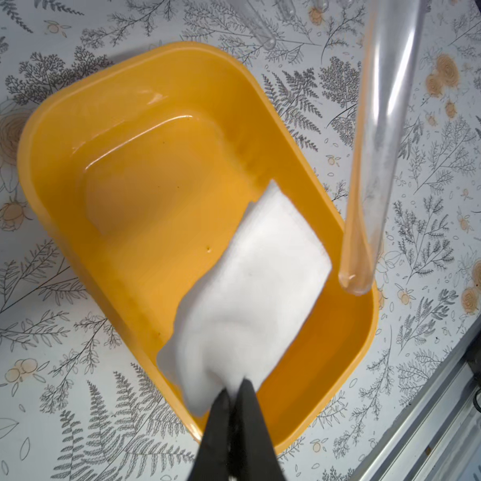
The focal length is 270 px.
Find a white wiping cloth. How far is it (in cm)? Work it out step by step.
Pixel: (265, 267)
Edge pixels: (183, 397), (306, 222)
Size in pixels = √((306 − 183)² + (397 − 222)²) = 214 px
Real size ≈ 7.0 cm
Distance from the camera = focal length × real size ÷ size in pixels = 270 × 7.0 ÷ 214 = 8.8 cm
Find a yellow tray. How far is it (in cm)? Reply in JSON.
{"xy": [150, 151], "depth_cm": 22.8}
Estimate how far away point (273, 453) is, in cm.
6.5
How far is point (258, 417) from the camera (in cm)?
7.6
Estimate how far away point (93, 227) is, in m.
0.20
